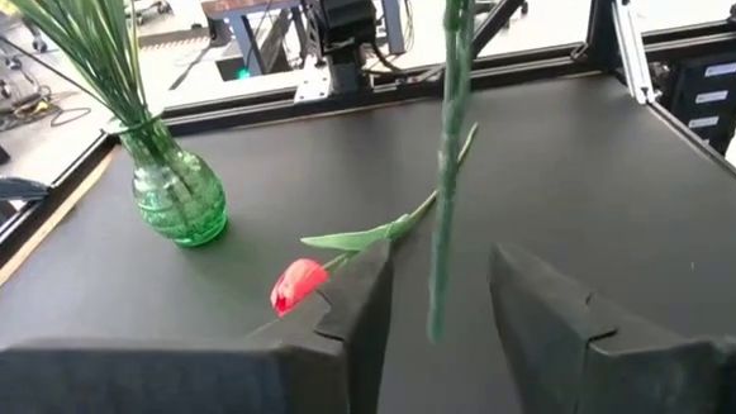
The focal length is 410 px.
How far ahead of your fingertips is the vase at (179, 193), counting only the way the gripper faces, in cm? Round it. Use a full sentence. The fingertips would draw level with the vase at (179, 193) after a forward move of 25 cm.
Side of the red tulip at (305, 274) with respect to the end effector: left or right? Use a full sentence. To grasp the red tulip at (305, 274), the jaws have to slide left.
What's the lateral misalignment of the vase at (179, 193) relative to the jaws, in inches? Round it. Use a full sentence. The lateral shift required before the jaws line up with the vase at (179, 193) is 9 in left.
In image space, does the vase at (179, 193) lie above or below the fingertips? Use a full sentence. The vase at (179, 193) appears above the fingertips in the photo.
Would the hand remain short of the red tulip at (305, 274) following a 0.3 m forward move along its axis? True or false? false
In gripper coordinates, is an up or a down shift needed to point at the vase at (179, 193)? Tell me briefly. The gripper should go down.
